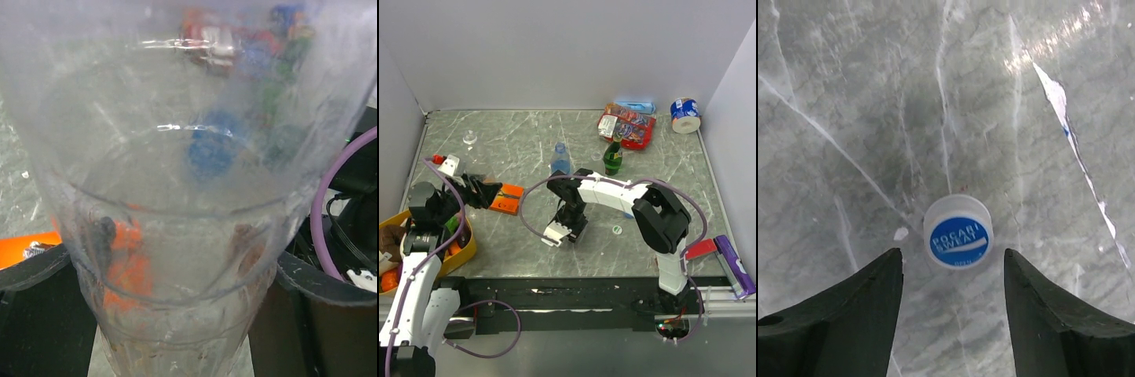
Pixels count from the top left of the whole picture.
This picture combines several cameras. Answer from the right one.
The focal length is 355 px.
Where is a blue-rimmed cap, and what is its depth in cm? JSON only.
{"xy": [957, 231], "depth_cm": 14.4}
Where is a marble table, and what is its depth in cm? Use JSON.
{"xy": [796, 108], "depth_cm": 13.2}
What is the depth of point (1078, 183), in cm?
15.4
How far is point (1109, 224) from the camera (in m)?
0.165
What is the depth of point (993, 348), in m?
0.202
